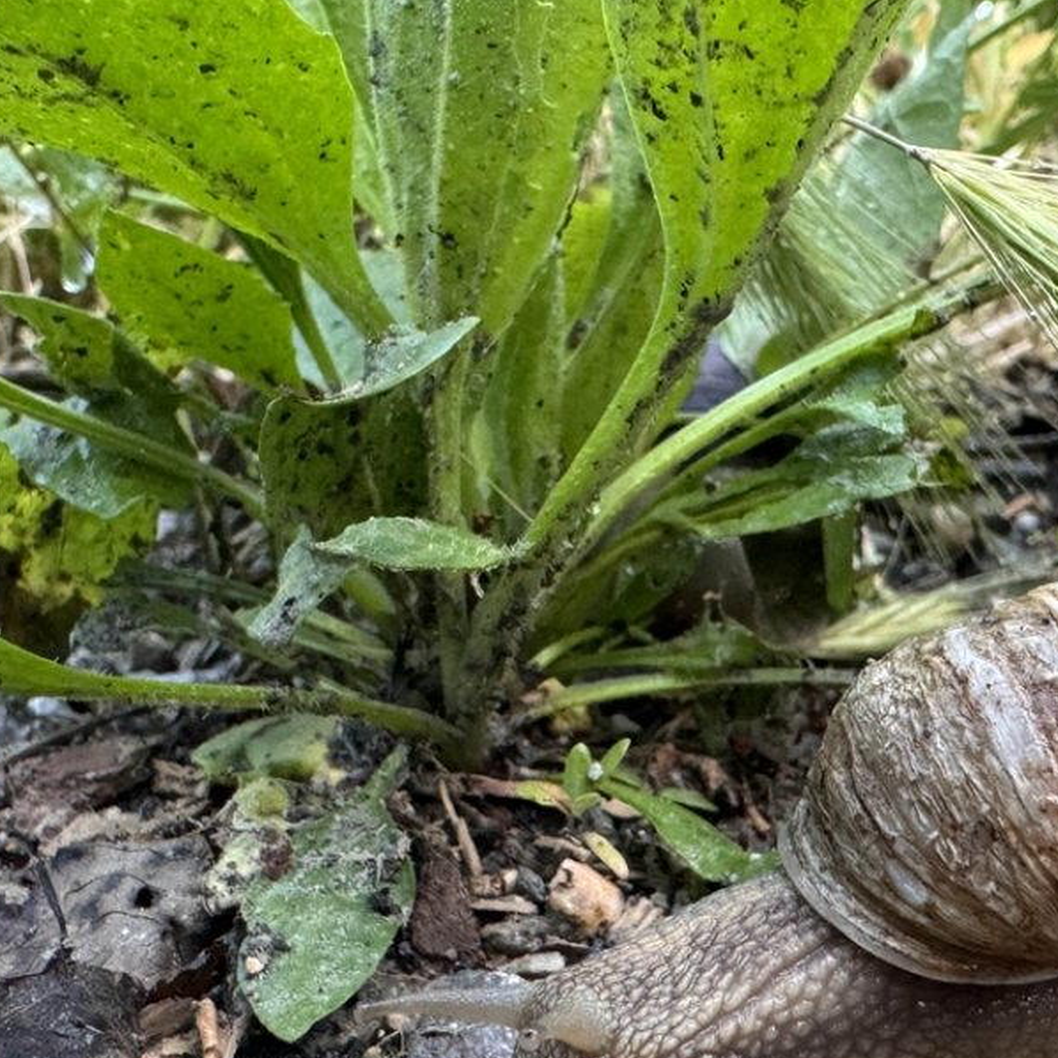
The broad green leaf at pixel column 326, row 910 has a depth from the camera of 14 cm.
